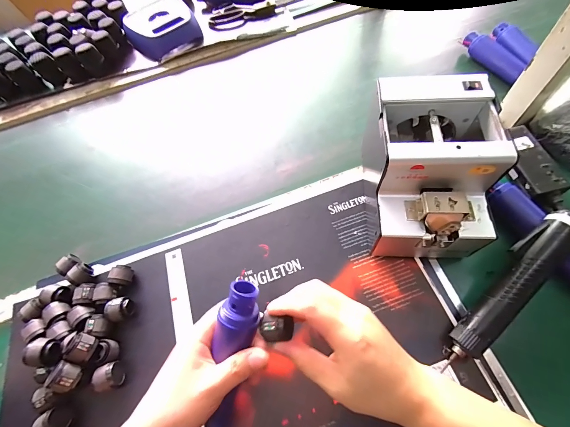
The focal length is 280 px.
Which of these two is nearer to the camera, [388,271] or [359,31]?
[388,271]

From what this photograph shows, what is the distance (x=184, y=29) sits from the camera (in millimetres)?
643

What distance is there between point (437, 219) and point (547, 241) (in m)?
0.130

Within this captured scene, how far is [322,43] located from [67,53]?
0.581 meters

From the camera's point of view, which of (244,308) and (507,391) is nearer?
(244,308)

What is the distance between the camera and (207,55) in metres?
0.641

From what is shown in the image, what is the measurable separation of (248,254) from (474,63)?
57.0 cm

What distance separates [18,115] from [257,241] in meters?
0.640

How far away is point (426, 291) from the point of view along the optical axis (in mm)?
357

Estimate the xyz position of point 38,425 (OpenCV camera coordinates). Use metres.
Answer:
(-0.271, 0.233, 0.320)

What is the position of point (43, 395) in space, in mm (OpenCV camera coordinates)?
(-277, 209, 332)

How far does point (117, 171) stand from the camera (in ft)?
1.764

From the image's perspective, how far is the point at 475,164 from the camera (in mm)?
279

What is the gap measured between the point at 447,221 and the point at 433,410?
0.179 metres

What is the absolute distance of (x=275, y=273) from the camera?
38.9 cm

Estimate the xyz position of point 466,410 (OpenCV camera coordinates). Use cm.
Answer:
(15.5, 16.8, 24.1)

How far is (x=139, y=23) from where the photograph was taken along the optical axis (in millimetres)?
664

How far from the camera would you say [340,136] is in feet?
1.601

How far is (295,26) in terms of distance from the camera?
641mm

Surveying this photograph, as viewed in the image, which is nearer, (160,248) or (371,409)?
(371,409)

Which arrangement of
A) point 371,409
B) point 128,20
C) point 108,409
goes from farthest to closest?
point 128,20 → point 108,409 → point 371,409

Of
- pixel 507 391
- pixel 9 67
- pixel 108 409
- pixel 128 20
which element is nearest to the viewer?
pixel 507 391

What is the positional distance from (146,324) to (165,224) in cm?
15.3
